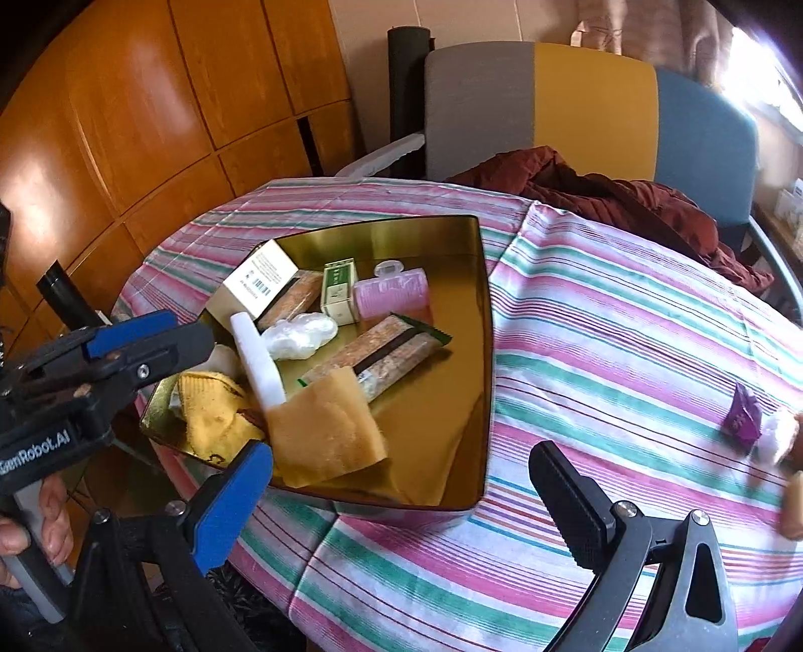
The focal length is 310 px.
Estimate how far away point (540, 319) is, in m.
0.26
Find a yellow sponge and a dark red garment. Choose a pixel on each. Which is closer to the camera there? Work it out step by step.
Yellow sponge: at (324, 433), depth: about 16.3 cm
Dark red garment: at (612, 200), depth: about 39.9 cm
Comparison: 16.3 < 39.9
Closer: yellow sponge
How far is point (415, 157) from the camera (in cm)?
94.5
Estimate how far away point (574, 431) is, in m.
0.19
